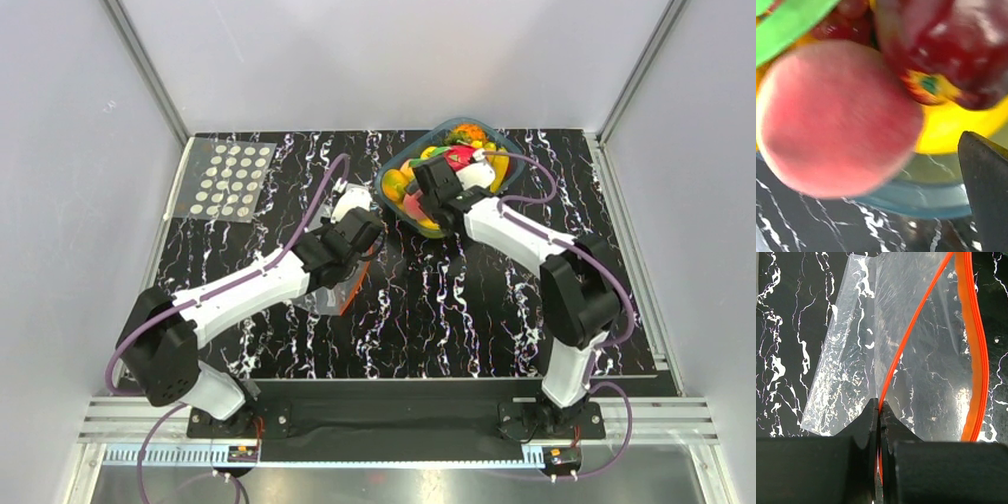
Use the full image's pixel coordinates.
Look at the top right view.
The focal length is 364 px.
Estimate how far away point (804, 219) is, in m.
0.330
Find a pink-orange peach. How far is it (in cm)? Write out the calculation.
Pixel: (837, 120)
Opposite edges: (781, 57), (882, 183)
Apparent span = √((882 - 781)² + (183 - 57)²) = 161 px
True span ≈ 7.1 cm
Distance = focal length · true span / apparent span = 364 · 7.1 / 161 = 16.1 cm
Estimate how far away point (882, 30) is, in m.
0.139
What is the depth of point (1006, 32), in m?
0.111
